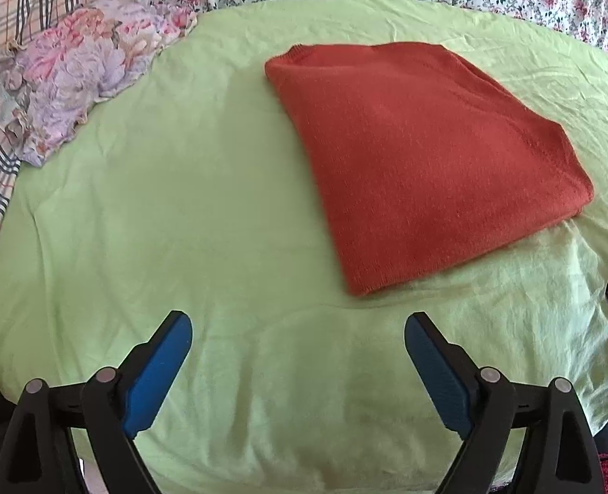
the spot at (375, 95) observed depth (centimetres):
24
more distant of the spot at (512, 115) / the spot at (167, 92):
spot at (167, 92)
the spot at (164, 304)/the spot at (128, 177) farther from lens:
spot at (128, 177)
